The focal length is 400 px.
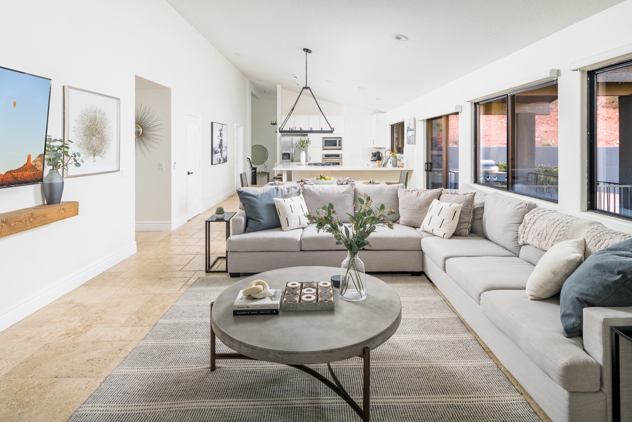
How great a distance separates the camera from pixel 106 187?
441 centimetres

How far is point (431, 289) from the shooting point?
144 inches

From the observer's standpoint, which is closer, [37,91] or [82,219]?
[37,91]

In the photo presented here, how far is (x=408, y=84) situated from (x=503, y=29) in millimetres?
3236

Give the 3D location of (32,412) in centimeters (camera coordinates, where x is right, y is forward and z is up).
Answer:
(-136, 193, -97)

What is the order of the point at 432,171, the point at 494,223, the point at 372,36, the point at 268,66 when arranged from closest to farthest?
the point at 494,223 → the point at 372,36 → the point at 432,171 → the point at 268,66

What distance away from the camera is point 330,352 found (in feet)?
5.65

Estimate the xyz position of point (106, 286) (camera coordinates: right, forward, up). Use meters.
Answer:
(-1.98, 3.82, -0.72)

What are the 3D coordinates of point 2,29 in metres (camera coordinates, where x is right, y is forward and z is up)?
(-2.18, 2.80, 1.26)

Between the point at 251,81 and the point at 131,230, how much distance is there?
345 inches

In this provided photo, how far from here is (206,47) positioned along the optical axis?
8.04m

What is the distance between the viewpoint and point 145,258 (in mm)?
4781

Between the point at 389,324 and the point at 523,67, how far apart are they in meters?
3.23

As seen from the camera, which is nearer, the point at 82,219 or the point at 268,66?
the point at 82,219

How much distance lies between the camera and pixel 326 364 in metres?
2.35

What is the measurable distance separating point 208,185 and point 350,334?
7.38 metres

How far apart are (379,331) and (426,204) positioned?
8.64ft

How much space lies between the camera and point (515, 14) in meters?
3.20

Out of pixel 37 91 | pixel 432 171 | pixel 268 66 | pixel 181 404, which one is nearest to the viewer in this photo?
pixel 181 404

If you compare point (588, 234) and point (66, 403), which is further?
point (588, 234)

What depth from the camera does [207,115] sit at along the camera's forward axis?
8328 millimetres

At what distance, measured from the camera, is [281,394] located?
2080 mm

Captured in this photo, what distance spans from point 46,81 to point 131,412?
2626 millimetres
